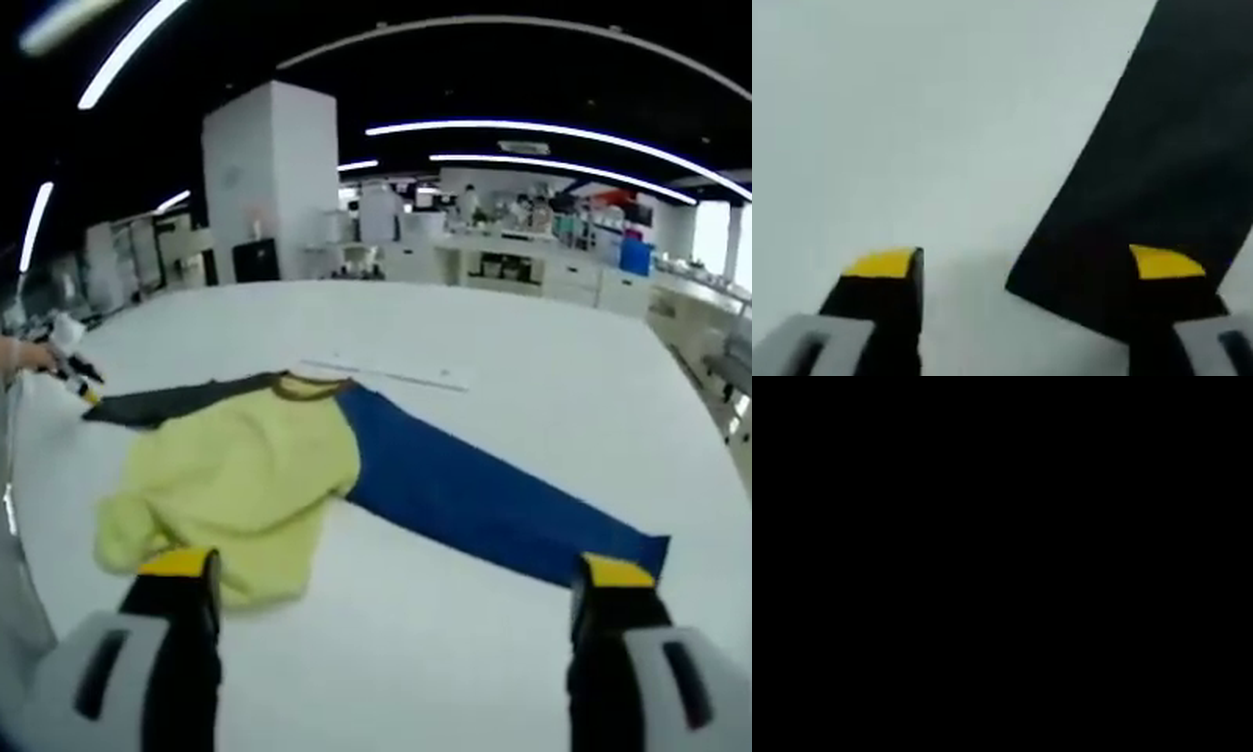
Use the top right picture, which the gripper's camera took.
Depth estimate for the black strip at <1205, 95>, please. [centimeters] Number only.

13.5

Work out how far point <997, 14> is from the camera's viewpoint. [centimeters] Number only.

17.9

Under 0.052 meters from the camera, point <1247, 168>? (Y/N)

N

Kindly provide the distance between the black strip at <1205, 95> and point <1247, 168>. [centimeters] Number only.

4.4

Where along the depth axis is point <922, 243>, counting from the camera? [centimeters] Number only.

16.0

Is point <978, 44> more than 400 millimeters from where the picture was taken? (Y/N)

N

